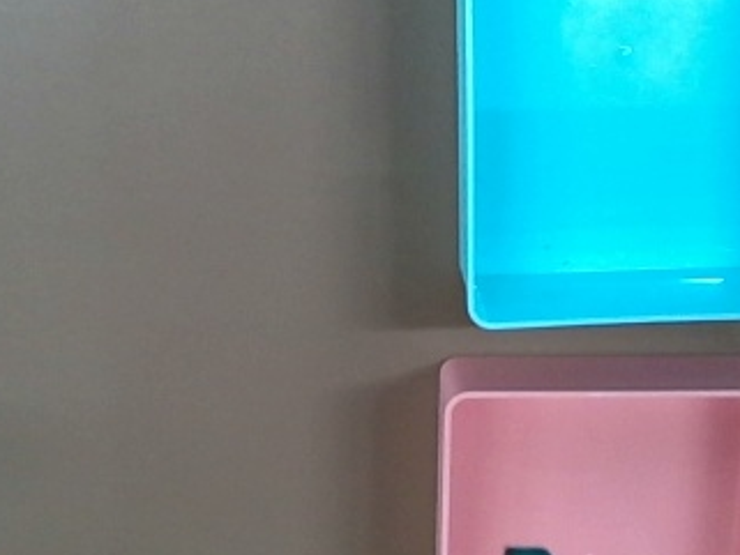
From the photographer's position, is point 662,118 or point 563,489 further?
point 563,489

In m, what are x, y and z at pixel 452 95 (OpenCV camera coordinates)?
(0.056, -0.124, 0.606)

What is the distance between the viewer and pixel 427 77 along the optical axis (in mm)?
603

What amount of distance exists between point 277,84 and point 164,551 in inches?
14.12

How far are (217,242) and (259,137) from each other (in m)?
0.08

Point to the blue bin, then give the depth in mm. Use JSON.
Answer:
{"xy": [671, 77], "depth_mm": 613}

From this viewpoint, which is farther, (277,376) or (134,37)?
(277,376)

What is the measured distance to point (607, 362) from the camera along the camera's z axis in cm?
63.5

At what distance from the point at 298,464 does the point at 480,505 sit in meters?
0.14

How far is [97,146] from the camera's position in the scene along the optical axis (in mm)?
602

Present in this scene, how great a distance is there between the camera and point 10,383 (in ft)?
2.09

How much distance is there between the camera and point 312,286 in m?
0.63

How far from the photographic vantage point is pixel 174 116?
600 millimetres

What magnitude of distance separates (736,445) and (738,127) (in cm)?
22.8

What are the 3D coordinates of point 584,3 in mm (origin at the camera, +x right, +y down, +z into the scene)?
(143, -184, 600)

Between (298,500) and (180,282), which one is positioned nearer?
(180,282)

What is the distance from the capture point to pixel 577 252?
637 millimetres

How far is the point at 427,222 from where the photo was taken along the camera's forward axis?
62.5 cm
